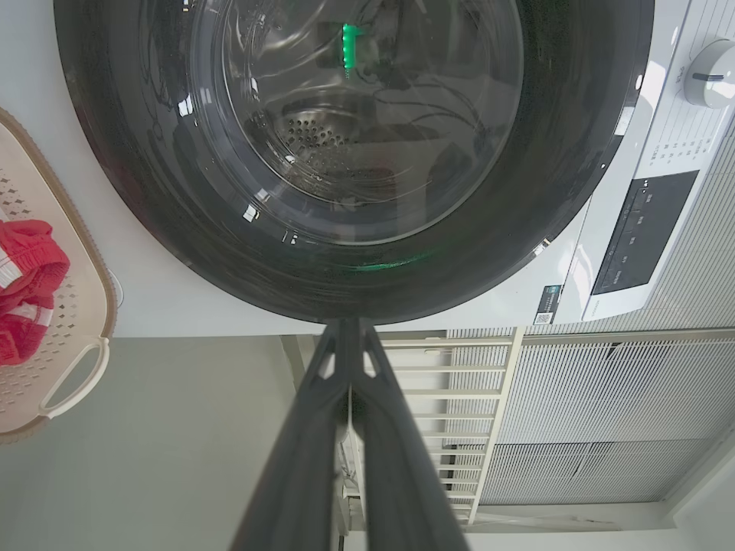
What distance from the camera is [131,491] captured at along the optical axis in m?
0.662

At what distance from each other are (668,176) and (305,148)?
0.400 m

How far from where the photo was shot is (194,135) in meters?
0.377

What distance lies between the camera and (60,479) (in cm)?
51.3

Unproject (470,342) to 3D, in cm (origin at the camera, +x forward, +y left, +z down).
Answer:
(177.9, -49.2, 32.4)

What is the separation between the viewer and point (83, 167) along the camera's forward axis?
1.310 feet

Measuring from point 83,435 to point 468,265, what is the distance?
25.85 inches

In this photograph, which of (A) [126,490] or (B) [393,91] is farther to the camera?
(A) [126,490]

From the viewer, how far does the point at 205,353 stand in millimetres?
1010

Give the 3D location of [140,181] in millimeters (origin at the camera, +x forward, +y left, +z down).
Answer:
(371, 231, -96)

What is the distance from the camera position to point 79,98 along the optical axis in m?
0.327

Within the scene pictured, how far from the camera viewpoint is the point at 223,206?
406mm

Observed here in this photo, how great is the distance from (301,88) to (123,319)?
0.417 m

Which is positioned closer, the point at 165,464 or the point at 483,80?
the point at 483,80

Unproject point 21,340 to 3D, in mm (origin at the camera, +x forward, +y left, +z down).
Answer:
(372, 375, 70)

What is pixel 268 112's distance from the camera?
0.414 meters

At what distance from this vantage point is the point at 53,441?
20.05 inches

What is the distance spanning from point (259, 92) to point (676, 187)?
47.1 centimetres

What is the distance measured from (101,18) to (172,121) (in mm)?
92

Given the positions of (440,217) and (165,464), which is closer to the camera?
(440,217)

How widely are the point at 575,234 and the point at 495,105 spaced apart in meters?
0.186
